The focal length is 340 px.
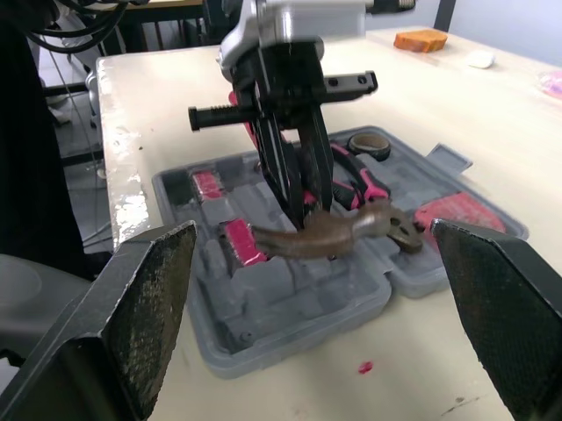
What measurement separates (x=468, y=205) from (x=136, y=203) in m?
0.279

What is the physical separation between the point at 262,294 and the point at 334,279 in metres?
0.048

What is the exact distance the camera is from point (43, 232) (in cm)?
84.5

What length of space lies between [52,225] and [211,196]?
2.601 feet

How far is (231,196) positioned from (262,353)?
0.148m

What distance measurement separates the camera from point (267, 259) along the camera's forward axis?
0.232 m

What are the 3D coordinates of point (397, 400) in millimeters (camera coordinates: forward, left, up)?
(177, -59, -100)

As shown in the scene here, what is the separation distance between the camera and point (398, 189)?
0.294 metres

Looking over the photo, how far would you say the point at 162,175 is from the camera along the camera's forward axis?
0.307 m

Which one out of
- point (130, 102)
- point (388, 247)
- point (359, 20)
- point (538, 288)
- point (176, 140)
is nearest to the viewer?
point (538, 288)

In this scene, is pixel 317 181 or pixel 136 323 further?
pixel 317 181

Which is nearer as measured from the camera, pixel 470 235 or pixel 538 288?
pixel 538 288

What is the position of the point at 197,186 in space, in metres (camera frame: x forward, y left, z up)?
(0.294, 0.075, 0.020)

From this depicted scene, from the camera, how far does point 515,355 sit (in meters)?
0.066

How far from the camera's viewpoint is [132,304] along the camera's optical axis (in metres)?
0.063

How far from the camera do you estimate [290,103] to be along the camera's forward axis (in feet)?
0.614

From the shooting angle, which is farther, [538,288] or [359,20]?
[359,20]

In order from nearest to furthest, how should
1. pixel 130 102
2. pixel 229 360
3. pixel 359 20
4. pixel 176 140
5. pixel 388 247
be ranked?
pixel 359 20
pixel 229 360
pixel 388 247
pixel 176 140
pixel 130 102

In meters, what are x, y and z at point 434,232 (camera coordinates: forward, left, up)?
(0.102, -0.045, -0.007)

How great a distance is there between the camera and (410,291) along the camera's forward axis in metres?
0.220

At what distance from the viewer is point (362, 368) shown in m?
0.190

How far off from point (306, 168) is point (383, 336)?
11.0cm

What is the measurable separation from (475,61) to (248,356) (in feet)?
2.180
